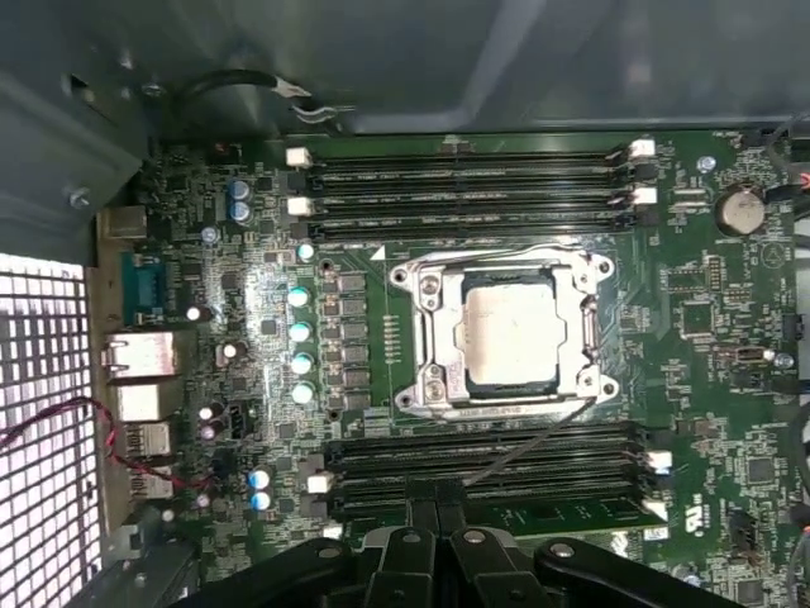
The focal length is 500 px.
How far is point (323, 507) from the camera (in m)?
0.207
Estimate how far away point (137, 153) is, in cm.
16.8
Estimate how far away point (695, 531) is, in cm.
23.8
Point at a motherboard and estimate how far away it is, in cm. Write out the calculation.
Location: (370, 313)
Opposite edges: (113, 367), (796, 367)
Apparent span = 796 − 113 = 683 px
Physical span ≈ 30.5 cm
Depth = focal length × physical span ÷ apparent span = 500 × 30.5 ÷ 683 = 22.3 cm
